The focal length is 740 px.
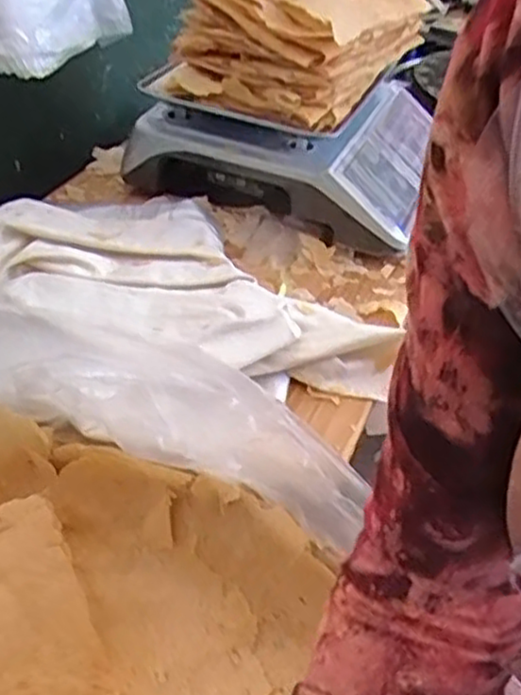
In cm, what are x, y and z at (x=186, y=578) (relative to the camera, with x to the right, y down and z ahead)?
(-5.2, 16.2, 50.7)

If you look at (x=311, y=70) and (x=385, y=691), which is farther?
(x=311, y=70)

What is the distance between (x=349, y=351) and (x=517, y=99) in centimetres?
43.8

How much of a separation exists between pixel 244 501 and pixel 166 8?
911 mm

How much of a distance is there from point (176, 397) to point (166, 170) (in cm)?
43.6

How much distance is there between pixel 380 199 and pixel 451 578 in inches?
23.76

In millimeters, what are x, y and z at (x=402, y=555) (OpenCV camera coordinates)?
(64, 94, 330)

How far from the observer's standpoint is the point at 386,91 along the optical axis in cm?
99.4

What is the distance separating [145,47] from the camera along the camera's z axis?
1.136 meters

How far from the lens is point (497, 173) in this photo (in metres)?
0.251

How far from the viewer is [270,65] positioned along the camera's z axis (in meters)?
0.789

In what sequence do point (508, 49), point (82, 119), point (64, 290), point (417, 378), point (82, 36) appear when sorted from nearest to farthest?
point (508, 49), point (417, 378), point (64, 290), point (82, 36), point (82, 119)

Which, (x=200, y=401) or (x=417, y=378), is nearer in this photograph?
(x=417, y=378)

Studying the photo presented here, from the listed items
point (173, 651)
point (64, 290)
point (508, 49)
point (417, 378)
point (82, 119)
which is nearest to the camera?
point (508, 49)

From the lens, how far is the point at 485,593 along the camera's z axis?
1.075 ft

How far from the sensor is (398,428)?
1.060ft

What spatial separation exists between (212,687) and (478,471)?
266mm

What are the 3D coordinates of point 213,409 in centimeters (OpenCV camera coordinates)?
(-3.3, 4.3, 51.2)

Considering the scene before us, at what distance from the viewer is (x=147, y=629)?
0.492 m

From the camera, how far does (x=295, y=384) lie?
2.145 feet

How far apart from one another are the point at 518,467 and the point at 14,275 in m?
0.514

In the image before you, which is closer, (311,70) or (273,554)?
(273,554)

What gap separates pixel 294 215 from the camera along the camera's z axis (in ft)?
2.728
